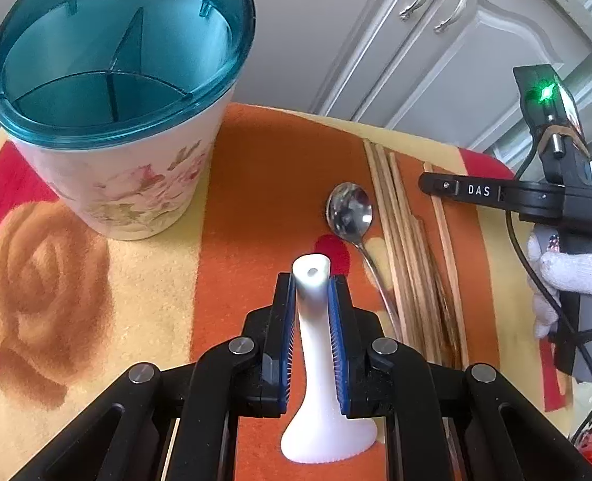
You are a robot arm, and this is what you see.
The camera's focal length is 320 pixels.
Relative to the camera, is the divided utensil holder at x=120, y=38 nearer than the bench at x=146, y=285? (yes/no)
Yes.
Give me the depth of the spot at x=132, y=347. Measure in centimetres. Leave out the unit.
16
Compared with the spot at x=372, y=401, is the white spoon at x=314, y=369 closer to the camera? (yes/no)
No.
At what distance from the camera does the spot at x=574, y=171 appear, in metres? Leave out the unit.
0.13
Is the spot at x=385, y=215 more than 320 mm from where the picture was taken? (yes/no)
No.
